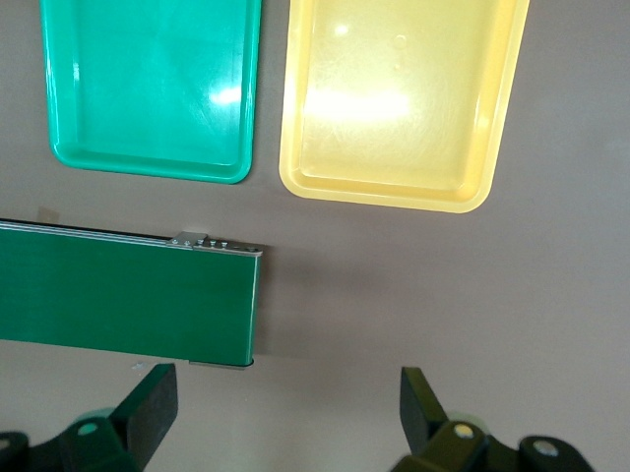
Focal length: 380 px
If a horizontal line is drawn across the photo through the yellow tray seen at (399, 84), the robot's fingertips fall below it.
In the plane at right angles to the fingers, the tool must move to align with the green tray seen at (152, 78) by 193 millimetres to the left and 222 millimetres up.
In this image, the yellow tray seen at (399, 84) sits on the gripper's right.
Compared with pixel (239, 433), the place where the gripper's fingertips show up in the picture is higher.
